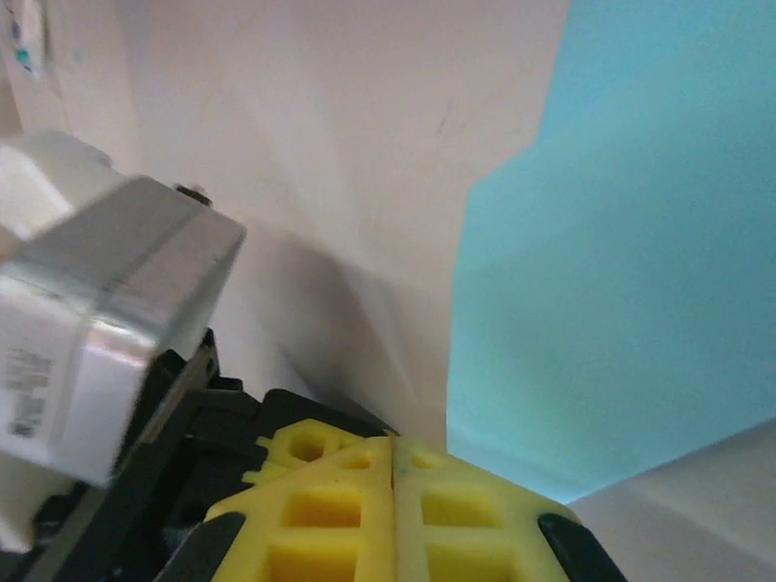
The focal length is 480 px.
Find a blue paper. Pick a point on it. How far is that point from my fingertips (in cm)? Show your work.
Where the fingertips would meet: pixel (392, 461), depth ≈ 9.4 cm
Blue paper: pixel (612, 351), depth ≈ 9.1 cm
Ahead = object depth − fingertip depth = 9.1 − 9.4 = -0.3 cm
Right of the fingertips ≈ 4.2 cm
Down from the fingertips ≈ -2.2 cm
Straight-line distance = √(ahead² + right² + down²) = √((-0.3)² + 4.2² + (-2.2)²) = 4.8 cm
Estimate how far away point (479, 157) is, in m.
0.101
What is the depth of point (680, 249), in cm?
7.8
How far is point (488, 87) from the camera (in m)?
0.096
